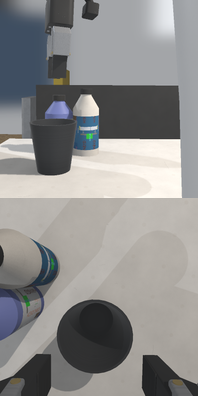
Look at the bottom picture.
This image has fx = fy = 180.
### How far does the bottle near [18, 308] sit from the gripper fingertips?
0.128 m, roughly.

